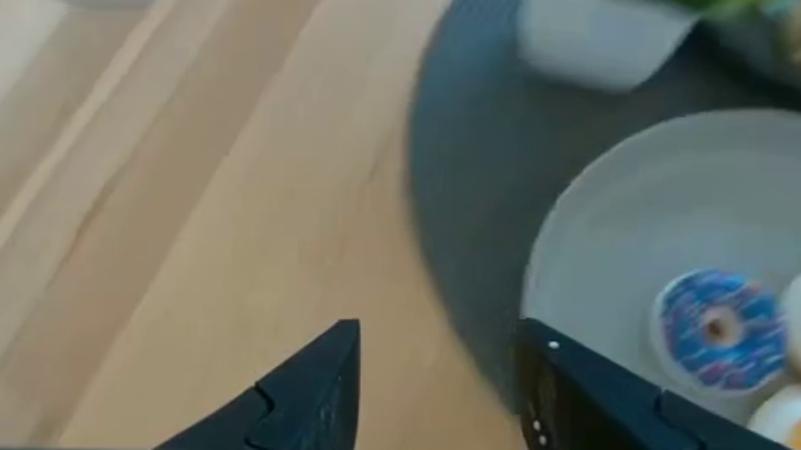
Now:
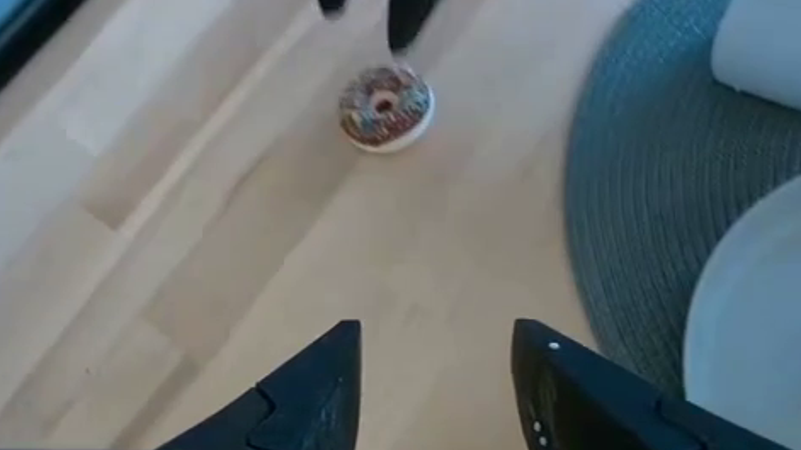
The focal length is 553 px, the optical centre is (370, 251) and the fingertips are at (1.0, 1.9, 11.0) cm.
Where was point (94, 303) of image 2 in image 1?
out of view
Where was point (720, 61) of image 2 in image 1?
[528, 55]
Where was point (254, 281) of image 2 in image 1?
[112, 322]
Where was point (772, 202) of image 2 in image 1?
[592, 173]
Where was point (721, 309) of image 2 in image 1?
[557, 275]
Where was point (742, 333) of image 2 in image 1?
[575, 301]
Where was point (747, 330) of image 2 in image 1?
[579, 297]
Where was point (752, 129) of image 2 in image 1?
[566, 113]
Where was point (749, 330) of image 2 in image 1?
[580, 297]
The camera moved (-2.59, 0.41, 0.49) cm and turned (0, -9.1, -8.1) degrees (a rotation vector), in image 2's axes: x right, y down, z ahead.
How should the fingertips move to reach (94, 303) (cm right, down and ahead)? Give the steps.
In image 1: out of view, so can't triangulate
Depth ≈ 27.6 cm
Right of the camera = (x - centre x) · depth / focal length = (94 - 370) · 27.6 / 553 = -13.8 cm
Down from the camera = (y - centre y) · depth / focal length = (303 - 251) · 27.6 / 553 = 2.6 cm
Offset = (right, down, depth) - fingertips = (-13.8, 2.6, 27.6) - (1.0, 1.9, 11.0) = (-14.8, 0.7, 16.6) cm
Between the fingers? no
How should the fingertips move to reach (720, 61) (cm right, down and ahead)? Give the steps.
In image 1: (528, 55)
Lens distortion: small
With the camera's turn undone = (528, 55) rotated by (0, 9.1, 8.1) degrees = (657, 74)
Disparity in x = 657 - 720 = -63 px
Pixels from centre = 657 - 370 = 287 px
Depth = (focal length · move right - pixels from centre · move ahead) / disparity = (553 · (-2.59) - 287 · 0.49) / (-63) = (-1432.27 - 140.63) / (-63) = -1572.9 / (-63) = 25.0 cm
Right of the camera ≈ 16.1 cm
Down from the camera ≈ -8.7 cm
Offset = (right, down, depth) - fingertips = (16.1, -8.7, 25.0) - (1.0, 1.9, 11.0) = (15.1, -10.6, 14.0) cm
Between the fingers? no
